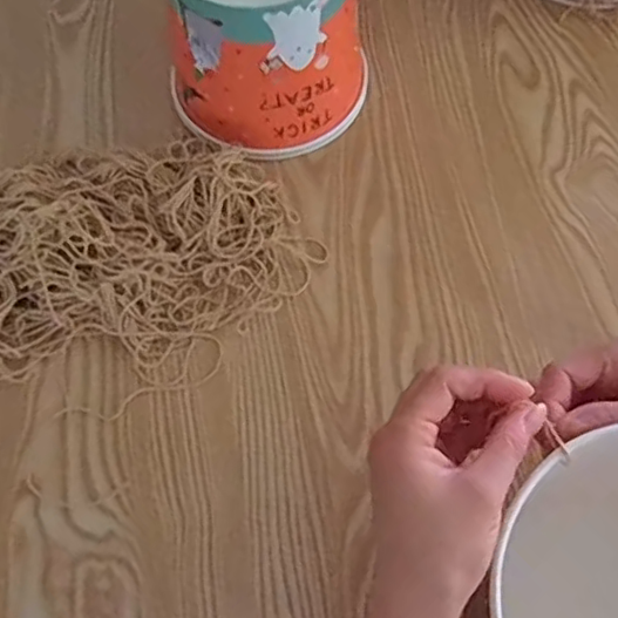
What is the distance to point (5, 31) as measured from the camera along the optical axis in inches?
24.16

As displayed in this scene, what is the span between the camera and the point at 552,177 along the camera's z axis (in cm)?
54.5

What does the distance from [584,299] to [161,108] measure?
373 mm

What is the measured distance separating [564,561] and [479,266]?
208 millimetres

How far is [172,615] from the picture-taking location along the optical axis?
0.430 m

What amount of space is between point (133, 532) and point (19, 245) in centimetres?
20.2

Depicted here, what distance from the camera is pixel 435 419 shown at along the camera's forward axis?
1.055 ft

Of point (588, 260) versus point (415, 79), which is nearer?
point (588, 260)

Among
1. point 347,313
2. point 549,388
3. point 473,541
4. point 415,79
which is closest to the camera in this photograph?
point 473,541

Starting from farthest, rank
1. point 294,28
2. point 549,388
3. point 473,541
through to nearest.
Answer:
1. point 294,28
2. point 549,388
3. point 473,541

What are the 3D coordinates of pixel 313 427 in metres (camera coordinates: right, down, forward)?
(0.003, 0.079, 0.471)

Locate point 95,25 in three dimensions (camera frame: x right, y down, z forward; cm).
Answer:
(-19.4, -25.8, 62.1)

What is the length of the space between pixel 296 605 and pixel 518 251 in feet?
0.956

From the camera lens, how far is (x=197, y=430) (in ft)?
1.548

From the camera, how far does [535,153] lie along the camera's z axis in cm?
55.3

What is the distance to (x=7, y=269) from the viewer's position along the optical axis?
47.4cm

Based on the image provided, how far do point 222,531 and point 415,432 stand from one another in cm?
18.4

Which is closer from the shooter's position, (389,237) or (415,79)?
(389,237)

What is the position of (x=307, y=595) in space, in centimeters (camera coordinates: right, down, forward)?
(-0.1, 17.4, 43.2)

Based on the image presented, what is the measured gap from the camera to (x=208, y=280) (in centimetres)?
50.7

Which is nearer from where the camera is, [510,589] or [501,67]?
[510,589]

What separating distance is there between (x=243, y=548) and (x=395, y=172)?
0.988 feet

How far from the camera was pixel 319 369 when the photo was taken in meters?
0.487
